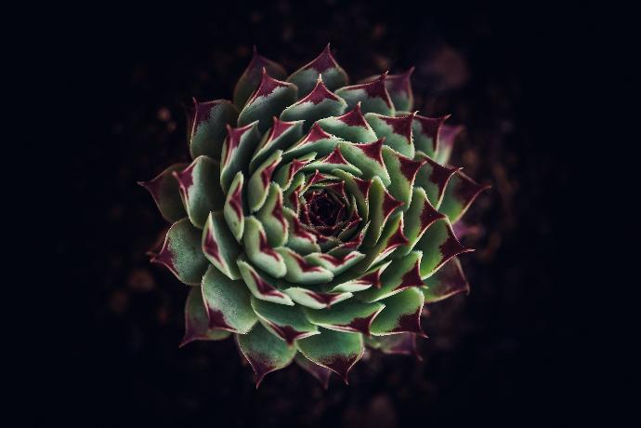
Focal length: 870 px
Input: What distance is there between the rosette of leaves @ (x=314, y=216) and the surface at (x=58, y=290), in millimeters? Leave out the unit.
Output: 103
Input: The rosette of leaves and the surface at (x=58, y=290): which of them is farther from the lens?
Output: surface at (x=58, y=290)
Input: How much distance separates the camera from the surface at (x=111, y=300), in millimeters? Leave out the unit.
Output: 274
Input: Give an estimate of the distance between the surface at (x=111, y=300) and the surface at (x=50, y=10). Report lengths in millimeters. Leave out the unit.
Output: 91
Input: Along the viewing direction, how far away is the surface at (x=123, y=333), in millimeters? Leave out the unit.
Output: 276
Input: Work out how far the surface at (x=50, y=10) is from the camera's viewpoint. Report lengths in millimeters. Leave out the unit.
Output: 265
